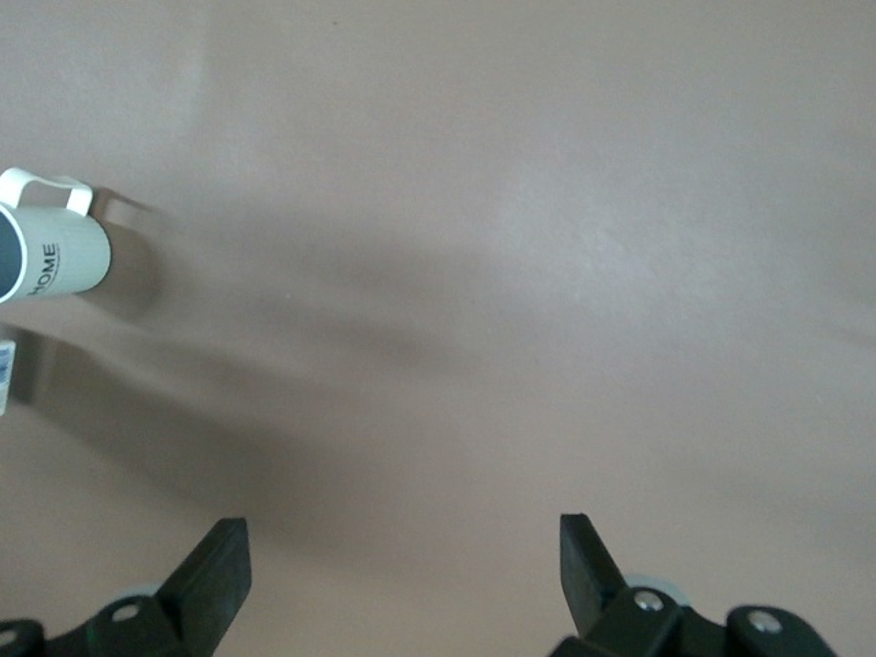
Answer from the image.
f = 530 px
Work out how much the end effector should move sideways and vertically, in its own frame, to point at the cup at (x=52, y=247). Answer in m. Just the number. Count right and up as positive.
-0.298, 0.096
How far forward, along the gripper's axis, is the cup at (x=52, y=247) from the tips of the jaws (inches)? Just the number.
10.7
